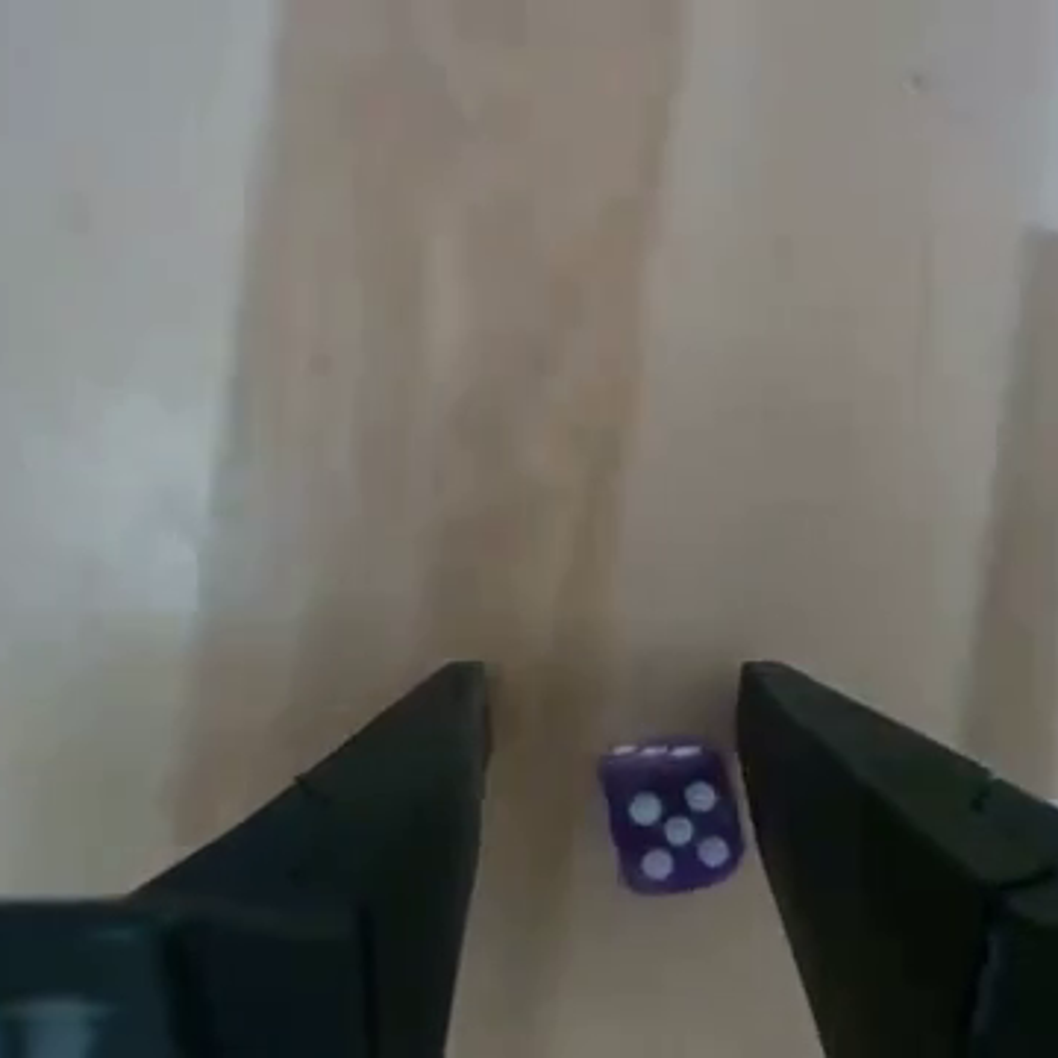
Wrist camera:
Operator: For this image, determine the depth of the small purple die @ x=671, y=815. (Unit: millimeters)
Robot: 103 millimeters
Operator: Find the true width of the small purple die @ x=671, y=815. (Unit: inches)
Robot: 0.6 inches
